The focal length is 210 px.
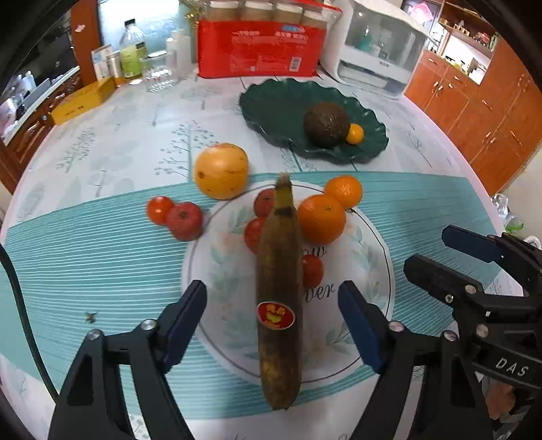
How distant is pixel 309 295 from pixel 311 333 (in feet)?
0.109

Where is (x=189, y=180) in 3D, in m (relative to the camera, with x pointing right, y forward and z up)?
(-0.090, 0.216, 0.054)

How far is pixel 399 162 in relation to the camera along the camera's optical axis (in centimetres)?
28.7

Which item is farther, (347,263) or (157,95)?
(157,95)

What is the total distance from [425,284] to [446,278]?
0.016m

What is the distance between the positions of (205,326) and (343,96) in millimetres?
437

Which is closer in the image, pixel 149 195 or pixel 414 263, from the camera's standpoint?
pixel 414 263

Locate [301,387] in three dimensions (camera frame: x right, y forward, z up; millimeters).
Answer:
(25, 131, -127)

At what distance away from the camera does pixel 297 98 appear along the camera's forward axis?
12.81 inches

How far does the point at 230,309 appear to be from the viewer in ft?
0.518

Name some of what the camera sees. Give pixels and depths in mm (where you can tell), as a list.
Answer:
- glass (157, 73)
- dark green plate (271, 105): 299 mm
- brown overripe banana (279, 298): 129 mm
- small orange fruit (355, 134): 256 mm
- large yellow fruit (221, 171): 168 mm
- avocado (327, 123): 220 mm

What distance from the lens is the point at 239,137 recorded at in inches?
10.20

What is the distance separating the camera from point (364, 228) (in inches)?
8.32

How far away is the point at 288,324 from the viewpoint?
0.124m

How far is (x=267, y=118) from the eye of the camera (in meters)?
0.274

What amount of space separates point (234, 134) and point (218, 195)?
0.125 m

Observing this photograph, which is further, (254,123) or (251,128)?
(251,128)

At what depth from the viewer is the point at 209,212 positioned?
199mm
